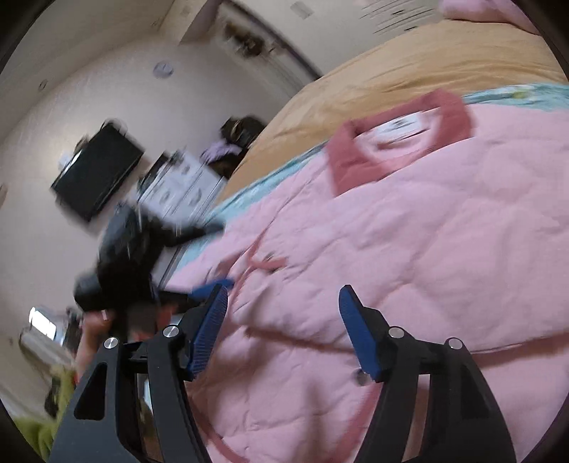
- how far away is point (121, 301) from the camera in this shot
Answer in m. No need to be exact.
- Approximately 0.14 m.
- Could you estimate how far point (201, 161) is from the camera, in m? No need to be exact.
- Depth: 1.68 m.
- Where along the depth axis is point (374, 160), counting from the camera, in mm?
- It's 270 mm away.
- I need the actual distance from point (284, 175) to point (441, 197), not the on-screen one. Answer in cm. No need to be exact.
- Around 44 cm, point to point.
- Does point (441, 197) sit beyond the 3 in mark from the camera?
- Yes
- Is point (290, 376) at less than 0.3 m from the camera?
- Yes
